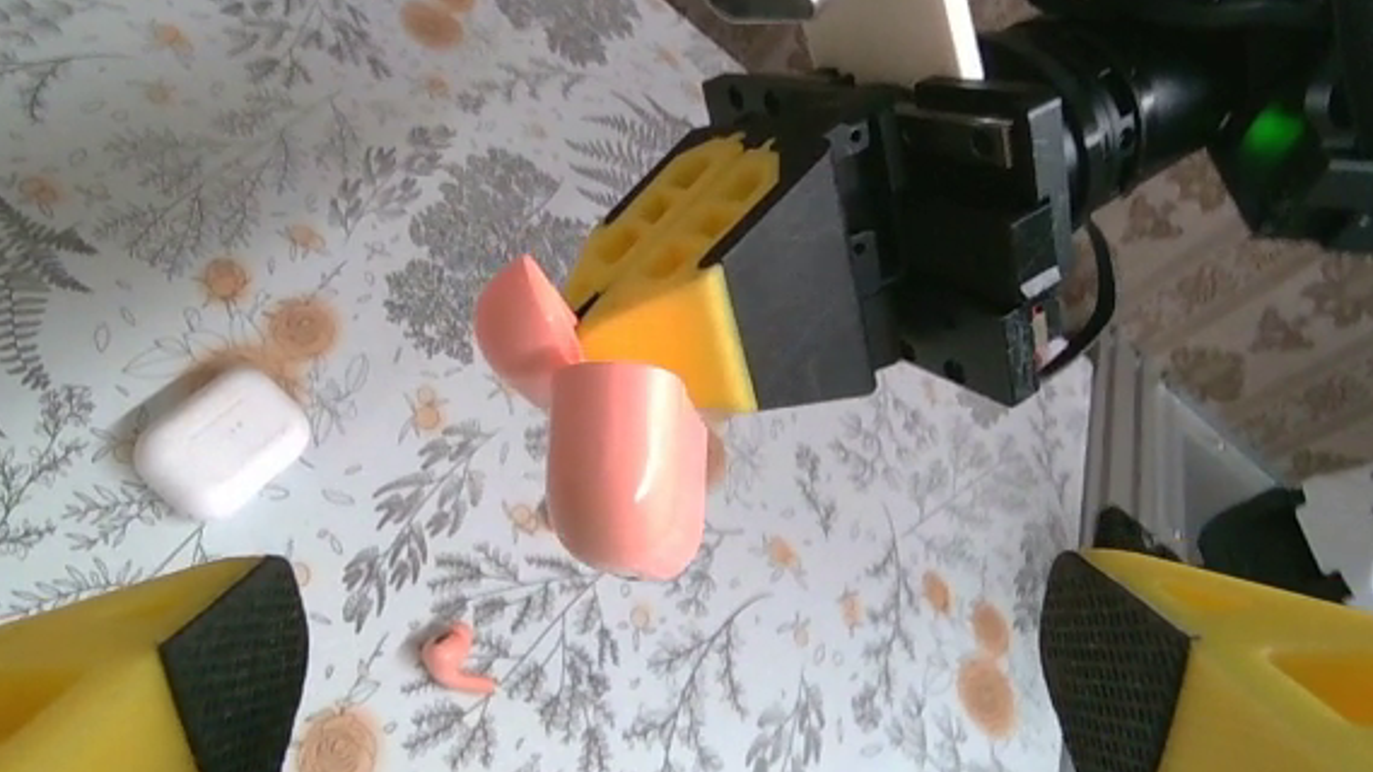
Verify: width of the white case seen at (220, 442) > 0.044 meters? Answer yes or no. yes
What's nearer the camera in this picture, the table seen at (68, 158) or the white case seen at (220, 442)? white case
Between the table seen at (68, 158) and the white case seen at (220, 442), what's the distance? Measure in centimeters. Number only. 16
